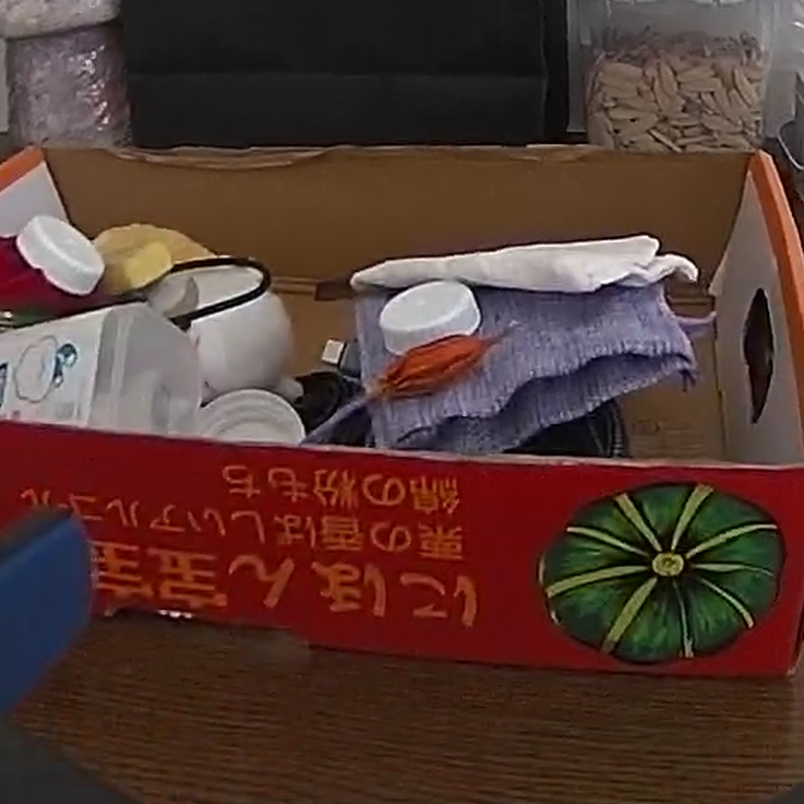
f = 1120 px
The green pumpkin seen at (651, 574) width? Answer in a sentence.
In reality, the green pumpkin seen at (651, 574) is 5.8 cm wide.
Depth reading at the green pumpkin seen at (651, 574)? Answer in a sentence.
The distance between the lens and the green pumpkin seen at (651, 574) is 25.9 cm.
What distance separates the box seen at (343, 547) from the camera? Answer in a sentence.
Relative to the camera, the box seen at (343, 547) sits at a depth of 27.1 cm.
I'm wondering how far the box seen at (343, 547) is from the green pumpkin seen at (651, 574). Answer in a sentence.
The distance of the green pumpkin seen at (651, 574) from the box seen at (343, 547) is about 7.6 cm.
